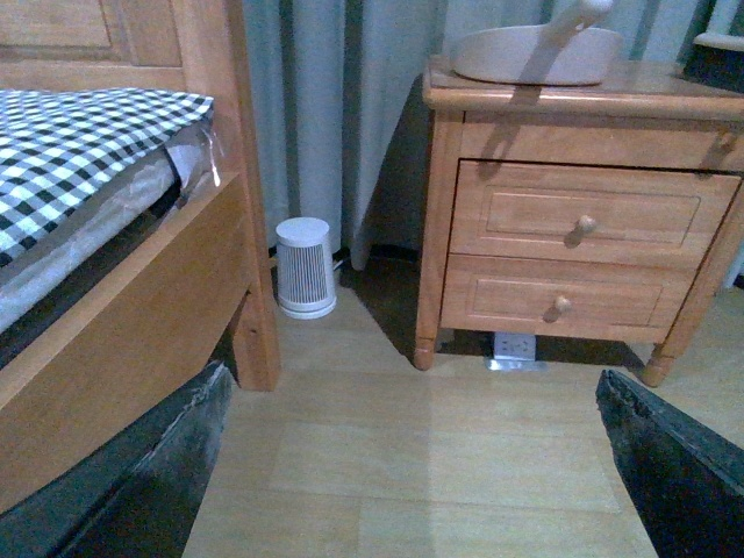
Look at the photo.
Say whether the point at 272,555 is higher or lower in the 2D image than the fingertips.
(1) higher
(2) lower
(2)
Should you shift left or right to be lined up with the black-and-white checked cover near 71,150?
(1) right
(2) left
(2)
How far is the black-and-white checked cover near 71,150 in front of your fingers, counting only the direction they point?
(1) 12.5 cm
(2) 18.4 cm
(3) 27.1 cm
(3)
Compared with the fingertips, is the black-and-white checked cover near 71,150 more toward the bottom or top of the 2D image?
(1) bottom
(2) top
(2)
